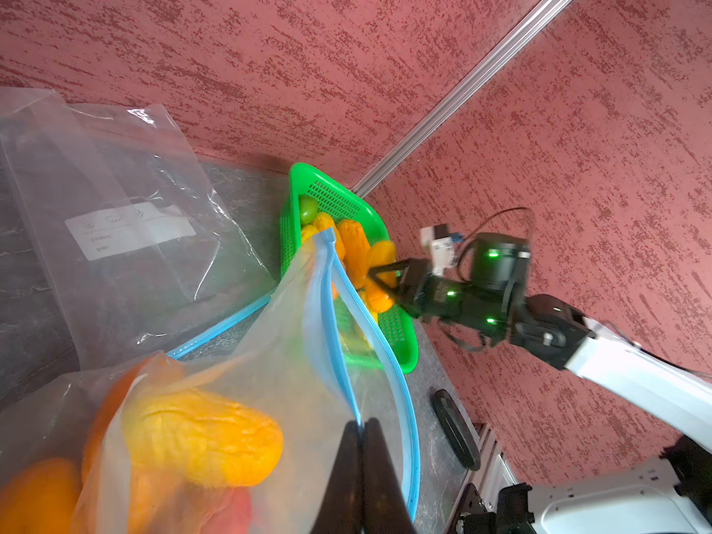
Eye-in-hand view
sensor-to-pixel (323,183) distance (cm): 61.4
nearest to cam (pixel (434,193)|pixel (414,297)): pixel (414,297)
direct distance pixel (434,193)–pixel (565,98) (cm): 34.6
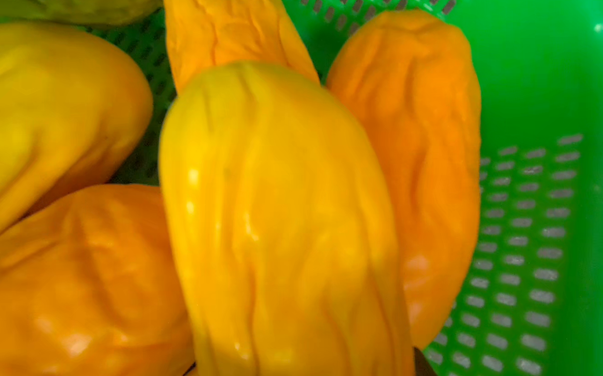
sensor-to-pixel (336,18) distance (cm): 16.6
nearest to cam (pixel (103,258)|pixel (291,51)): pixel (103,258)
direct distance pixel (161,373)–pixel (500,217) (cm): 13.7
